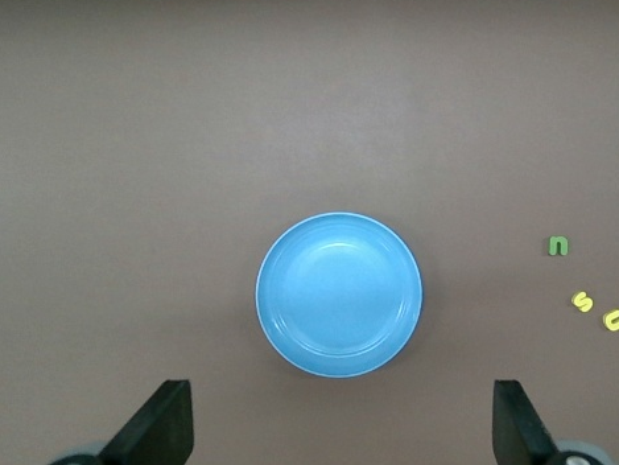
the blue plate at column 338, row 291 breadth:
19.9 centimeters
